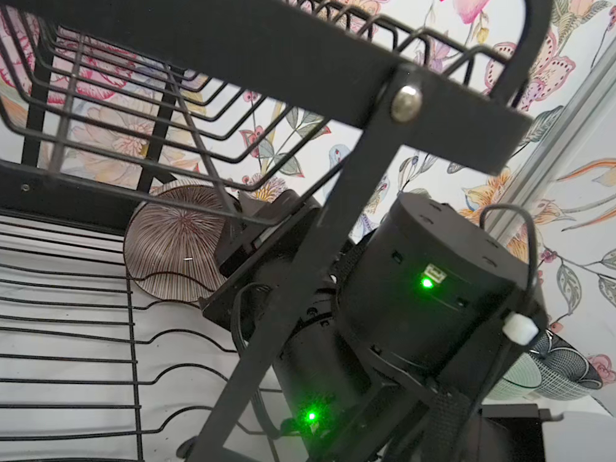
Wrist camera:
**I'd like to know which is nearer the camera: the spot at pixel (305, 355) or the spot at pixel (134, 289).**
The spot at pixel (305, 355)

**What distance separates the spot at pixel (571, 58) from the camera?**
~71.7cm

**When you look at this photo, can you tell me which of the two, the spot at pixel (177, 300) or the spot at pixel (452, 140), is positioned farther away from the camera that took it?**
The spot at pixel (177, 300)

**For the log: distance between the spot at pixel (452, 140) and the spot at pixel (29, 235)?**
~35.8cm

